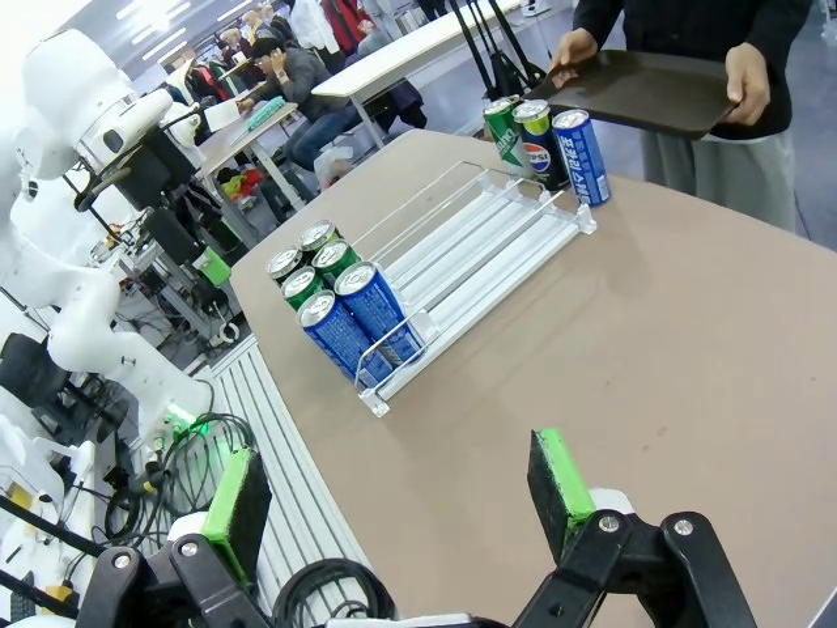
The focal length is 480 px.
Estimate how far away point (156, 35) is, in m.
4.066
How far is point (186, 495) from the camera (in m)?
0.825
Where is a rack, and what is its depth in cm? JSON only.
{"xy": [454, 261], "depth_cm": 68.0}
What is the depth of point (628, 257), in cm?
54.0
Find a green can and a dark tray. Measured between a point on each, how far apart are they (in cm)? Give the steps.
Green can: at (304, 284), depth ≈ 55.5 cm
Dark tray: at (644, 90), depth ≈ 64.9 cm
Gap in the image plane ≈ 60.3 cm
Depth gap = 64.9 − 55.5 = 9.4 cm
Total distance = √(gap in the image plane² + depth gap²) = √(60.3² + 9.4²) = 61.0 cm
